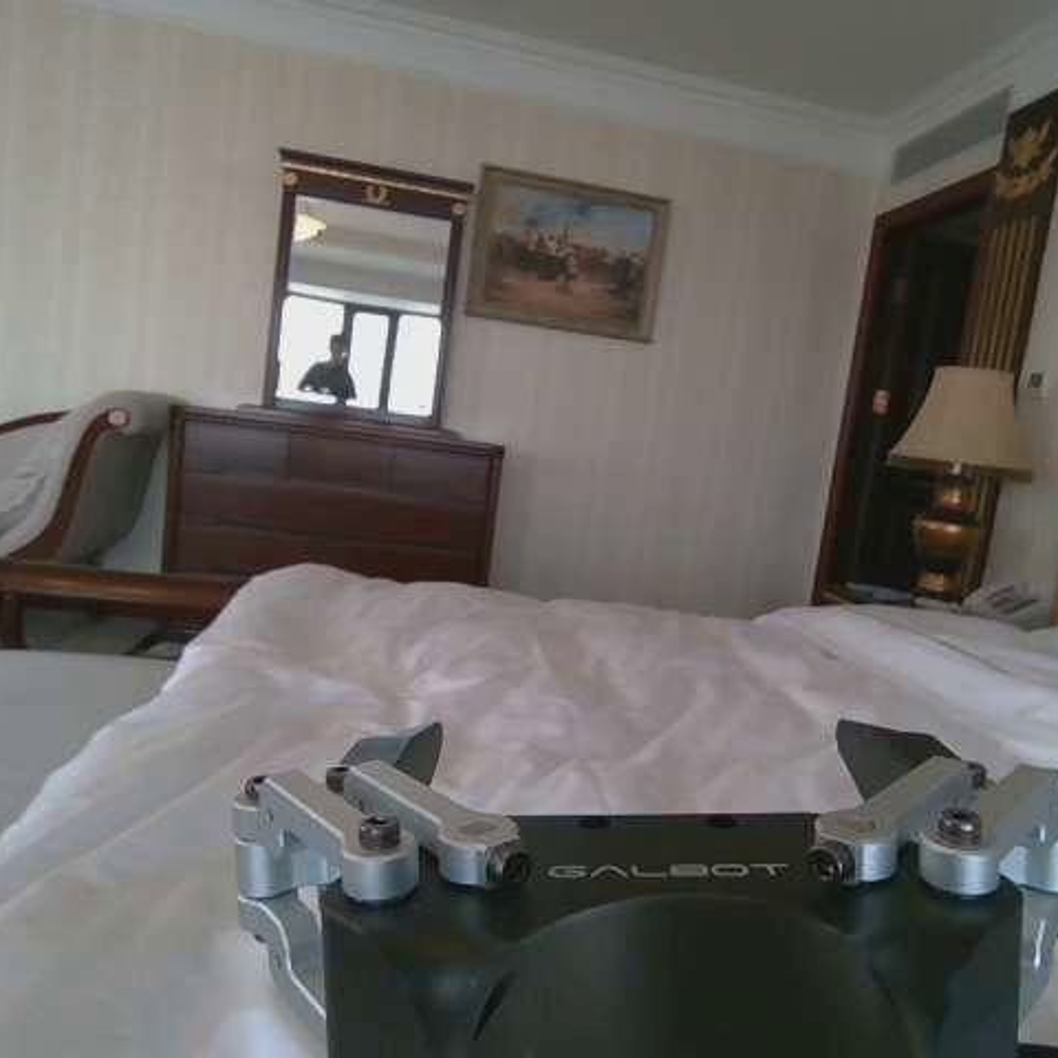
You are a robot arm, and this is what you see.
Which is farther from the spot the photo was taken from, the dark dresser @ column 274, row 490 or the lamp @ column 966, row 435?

dark dresser

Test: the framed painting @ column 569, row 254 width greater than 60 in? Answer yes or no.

no

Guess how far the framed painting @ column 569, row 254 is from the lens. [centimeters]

359.8

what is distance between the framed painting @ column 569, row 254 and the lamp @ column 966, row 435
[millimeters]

1810

